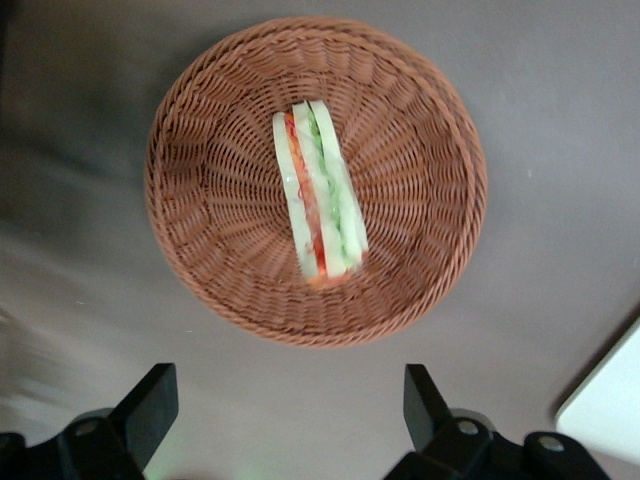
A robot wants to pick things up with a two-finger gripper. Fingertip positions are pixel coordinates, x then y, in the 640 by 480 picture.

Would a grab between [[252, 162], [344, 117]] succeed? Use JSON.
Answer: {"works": false, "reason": "slips"}

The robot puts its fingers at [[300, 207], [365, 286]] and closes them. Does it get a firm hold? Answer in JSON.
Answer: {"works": false, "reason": "slips"}

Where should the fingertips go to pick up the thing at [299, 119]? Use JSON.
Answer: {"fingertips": [[278, 251], [380, 211]]}

